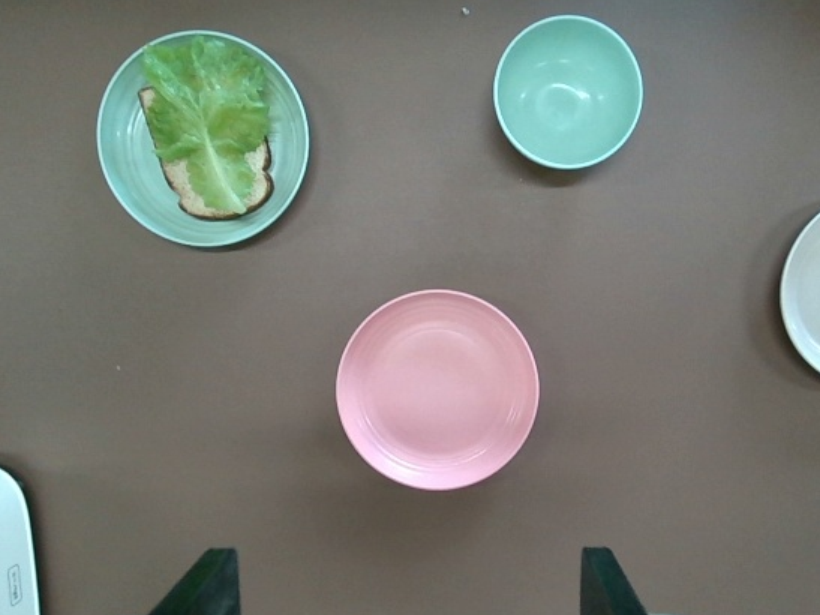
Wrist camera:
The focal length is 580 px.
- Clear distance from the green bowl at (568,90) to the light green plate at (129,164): 0.177 m
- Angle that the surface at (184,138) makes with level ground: 7 degrees
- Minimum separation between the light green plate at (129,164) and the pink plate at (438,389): 0.131 m
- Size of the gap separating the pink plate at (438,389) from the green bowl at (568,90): 0.142 m
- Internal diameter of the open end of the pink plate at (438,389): 0.181 m
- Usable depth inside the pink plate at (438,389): 0.024 m
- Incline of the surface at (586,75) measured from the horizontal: 17 degrees
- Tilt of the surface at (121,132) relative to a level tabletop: 21 degrees
